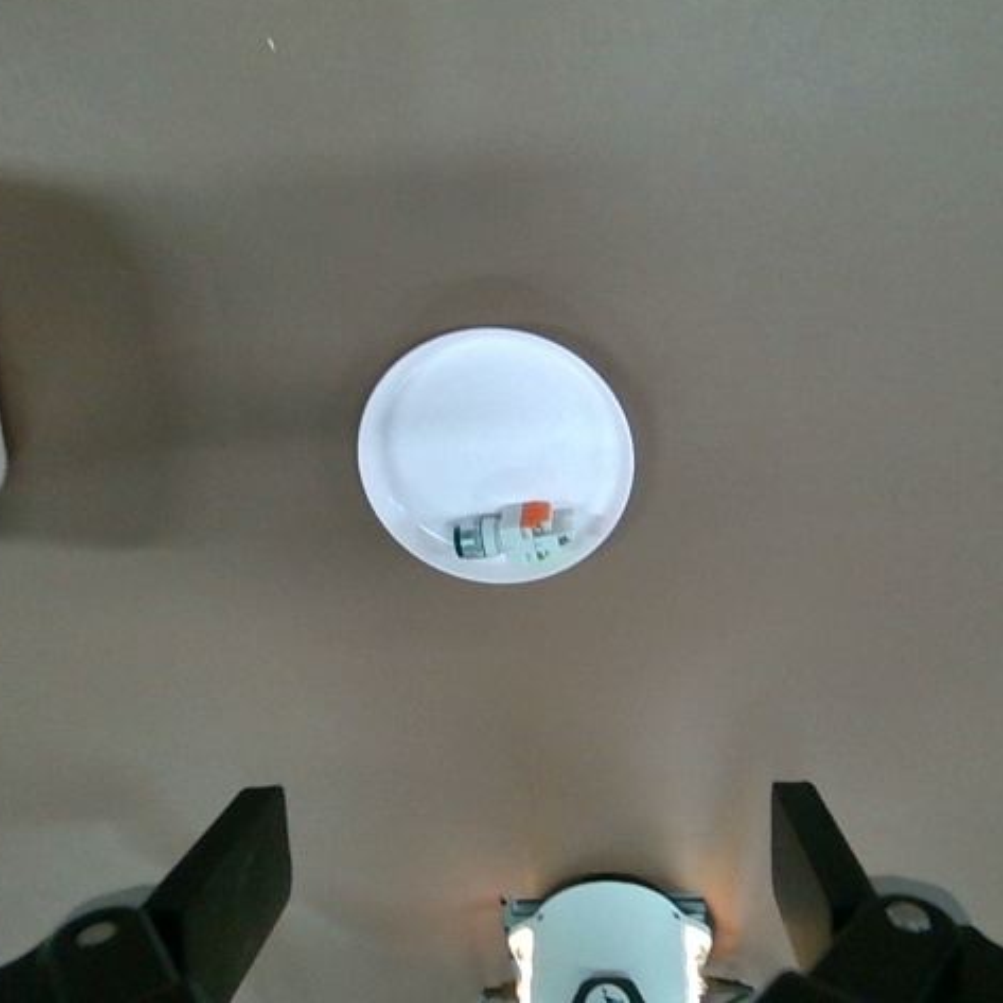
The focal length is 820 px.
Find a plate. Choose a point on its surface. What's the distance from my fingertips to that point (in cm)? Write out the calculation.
Where the fingertips would meet: pixel (529, 796), depth ≈ 16.4 cm
Plate: pixel (486, 418), depth ≈ 54.6 cm
Forward = object depth - fingertip depth = 54.6 - 16.4 = 38.2 cm
Right of the fingertips ≈ -5.3 cm
Down from the fingertips ≈ -11.2 cm
Total distance = sqrt(forward^2 + right^2 + down^2) = sqrt(38.2^2 + (-5.3)^2 + (-11.2)^2) = 40.2 cm
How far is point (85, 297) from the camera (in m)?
0.521
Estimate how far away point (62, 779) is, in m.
0.700
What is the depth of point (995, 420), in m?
0.545
